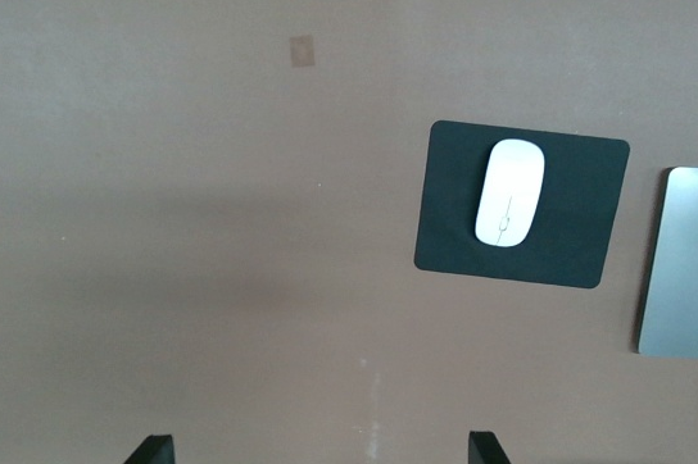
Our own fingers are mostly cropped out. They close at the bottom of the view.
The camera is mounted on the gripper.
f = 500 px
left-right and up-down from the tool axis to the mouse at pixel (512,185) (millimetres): right: 171 and up: 102
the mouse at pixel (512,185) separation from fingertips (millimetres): 409
